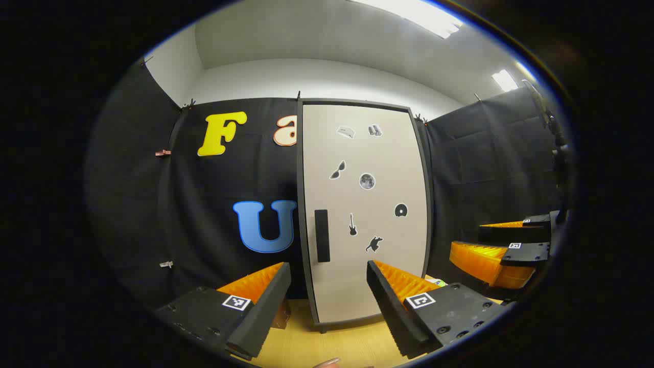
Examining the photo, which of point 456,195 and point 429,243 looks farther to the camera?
point 456,195

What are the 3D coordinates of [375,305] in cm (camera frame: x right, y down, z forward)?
(15.5, 41.5, 35.7)

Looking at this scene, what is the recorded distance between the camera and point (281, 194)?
769mm

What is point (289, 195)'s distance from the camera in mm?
781

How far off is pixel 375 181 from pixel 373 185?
1.3cm

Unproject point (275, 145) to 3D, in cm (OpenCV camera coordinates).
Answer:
(-26.0, -24.1, 79.4)

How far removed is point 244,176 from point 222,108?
1.680ft

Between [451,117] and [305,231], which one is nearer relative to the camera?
[305,231]

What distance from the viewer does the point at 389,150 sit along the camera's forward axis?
40.7cm

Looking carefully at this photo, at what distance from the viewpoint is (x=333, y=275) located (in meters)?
0.364

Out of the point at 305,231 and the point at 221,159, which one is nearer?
the point at 305,231

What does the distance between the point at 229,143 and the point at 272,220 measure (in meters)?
0.498

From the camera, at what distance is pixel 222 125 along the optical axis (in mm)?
708

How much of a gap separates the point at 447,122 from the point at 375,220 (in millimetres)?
1087

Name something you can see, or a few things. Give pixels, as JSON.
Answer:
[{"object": "light wooden table", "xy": [327, 342]}]

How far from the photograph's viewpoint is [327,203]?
0.382m

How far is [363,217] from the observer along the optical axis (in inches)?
15.01

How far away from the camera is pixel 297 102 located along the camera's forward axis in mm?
420
